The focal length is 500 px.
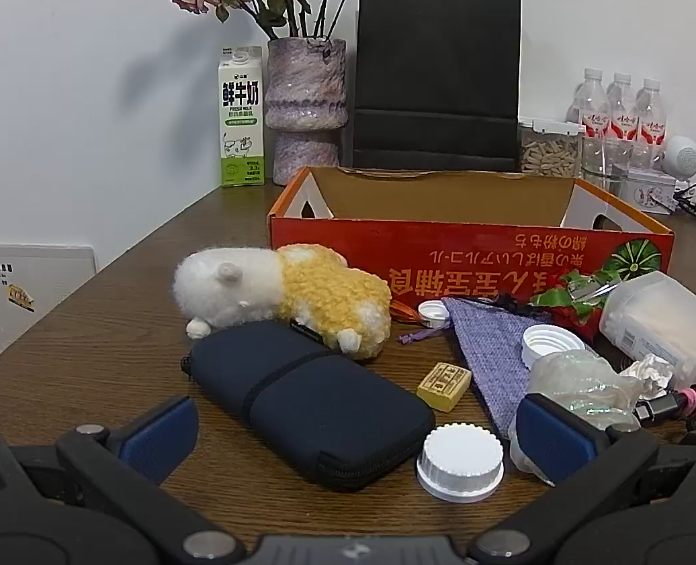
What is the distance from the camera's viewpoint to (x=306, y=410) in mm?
229

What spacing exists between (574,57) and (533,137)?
0.209 m

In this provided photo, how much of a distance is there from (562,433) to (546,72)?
2.748ft

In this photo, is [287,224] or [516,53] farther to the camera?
[516,53]

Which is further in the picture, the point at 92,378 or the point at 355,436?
the point at 92,378

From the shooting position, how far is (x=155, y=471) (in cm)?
11.5

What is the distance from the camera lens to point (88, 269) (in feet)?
3.312

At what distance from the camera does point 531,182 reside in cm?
55.8

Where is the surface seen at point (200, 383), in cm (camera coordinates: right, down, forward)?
(-8.2, 5.6, 26.7)

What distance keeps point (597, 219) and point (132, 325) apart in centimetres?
46.4

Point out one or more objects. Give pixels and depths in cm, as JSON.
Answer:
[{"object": "yellow eraser", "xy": [443, 386], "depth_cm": 26.9}, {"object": "open orange cardboard box", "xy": [430, 249], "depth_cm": 36.3}, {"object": "milk carton", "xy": [242, 121], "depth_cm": 77.1}, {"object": "white cap", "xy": [460, 461], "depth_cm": 21.0}, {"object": "dark blue pouch", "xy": [309, 403], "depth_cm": 23.2}, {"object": "purple cloth", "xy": [490, 356], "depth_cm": 30.0}]

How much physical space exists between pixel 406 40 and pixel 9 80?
86.6cm

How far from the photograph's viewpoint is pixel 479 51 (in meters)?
0.681

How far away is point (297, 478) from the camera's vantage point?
22.1 centimetres

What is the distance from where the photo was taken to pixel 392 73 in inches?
28.11

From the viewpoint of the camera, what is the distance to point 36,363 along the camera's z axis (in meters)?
0.300

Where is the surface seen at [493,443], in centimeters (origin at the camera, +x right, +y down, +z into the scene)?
(6.8, 7.6, 22.0)

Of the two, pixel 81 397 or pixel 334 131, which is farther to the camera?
pixel 334 131
